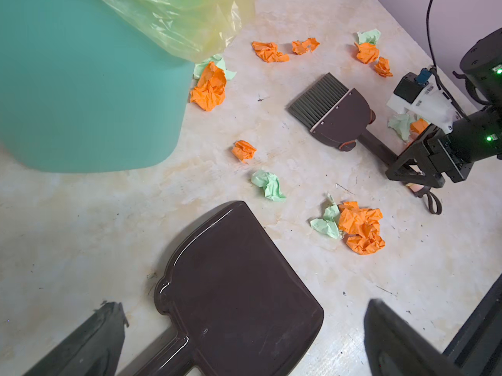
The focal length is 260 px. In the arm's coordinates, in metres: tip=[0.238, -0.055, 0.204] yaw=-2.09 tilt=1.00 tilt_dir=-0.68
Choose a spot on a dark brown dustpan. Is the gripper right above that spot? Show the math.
Dark brown dustpan: pixel (238, 302)
Going straight down, the gripper lands at: (192, 326)
Gap right in the image ≈ 0.048 m
Gap up in the image ≈ 0.021 m
Image right, in the arm's axes = (cos(yaw), sin(yaw)) = (cos(-2.09), sin(-2.09)) = (-0.496, -0.868)
Image up, in the arm's axes = (-sin(yaw), cos(yaw)) = (0.868, -0.496)
Move = gap right · image right + gap up · image up = 0.048 · (-0.496, -0.868) + 0.021 · (0.868, -0.496) = (-0.006, -0.052) m
New position = tip + move = (0.238, -0.055) + (-0.006, -0.052) = (0.232, -0.107) m
Length of the move = √((-0.006)² + (-0.052)²) = 0.052 m
Lined up (within 0.02 m)? 0.052 ≥ 0.02, so no
